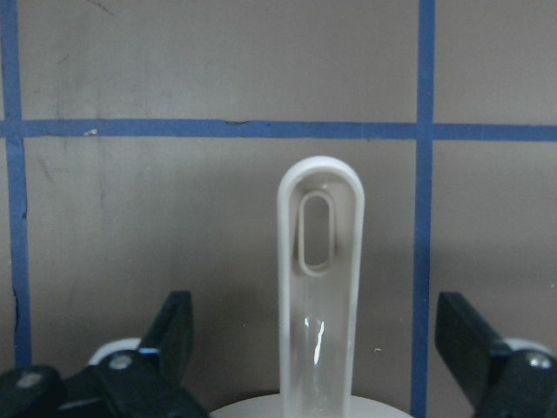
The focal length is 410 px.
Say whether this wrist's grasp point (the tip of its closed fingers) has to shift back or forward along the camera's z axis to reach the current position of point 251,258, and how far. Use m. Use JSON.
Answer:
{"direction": "forward", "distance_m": 0.078}

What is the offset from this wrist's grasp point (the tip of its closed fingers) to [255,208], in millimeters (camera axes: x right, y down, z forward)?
(-29, -38, 76)

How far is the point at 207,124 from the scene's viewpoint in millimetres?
232

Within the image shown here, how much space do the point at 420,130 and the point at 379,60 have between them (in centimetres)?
4.6

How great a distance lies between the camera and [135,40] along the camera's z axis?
0.229 m

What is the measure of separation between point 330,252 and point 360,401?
0.090 m

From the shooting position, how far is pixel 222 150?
233 millimetres

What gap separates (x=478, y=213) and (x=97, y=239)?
0.222 metres

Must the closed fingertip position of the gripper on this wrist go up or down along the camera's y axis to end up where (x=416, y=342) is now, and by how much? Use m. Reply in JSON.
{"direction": "down", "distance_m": 0.042}

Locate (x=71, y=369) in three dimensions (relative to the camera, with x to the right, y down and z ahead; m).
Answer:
(-0.126, 0.096, 0.238)

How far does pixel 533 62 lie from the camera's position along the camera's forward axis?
0.769 ft

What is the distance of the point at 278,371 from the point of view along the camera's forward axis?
0.241 metres

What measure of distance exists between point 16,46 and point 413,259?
257 millimetres

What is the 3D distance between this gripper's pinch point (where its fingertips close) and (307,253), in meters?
0.079

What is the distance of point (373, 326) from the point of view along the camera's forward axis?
24.0 cm

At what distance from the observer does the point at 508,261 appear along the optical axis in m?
0.240

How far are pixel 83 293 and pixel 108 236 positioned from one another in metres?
0.036

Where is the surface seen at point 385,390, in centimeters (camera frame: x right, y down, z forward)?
(5.9, 10.9, 24.3)

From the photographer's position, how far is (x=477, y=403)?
0.108 m

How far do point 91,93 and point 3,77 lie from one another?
0.167 feet

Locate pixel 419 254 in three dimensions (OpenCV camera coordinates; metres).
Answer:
(0.078, 0.028, 0.239)

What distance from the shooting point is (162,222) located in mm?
235
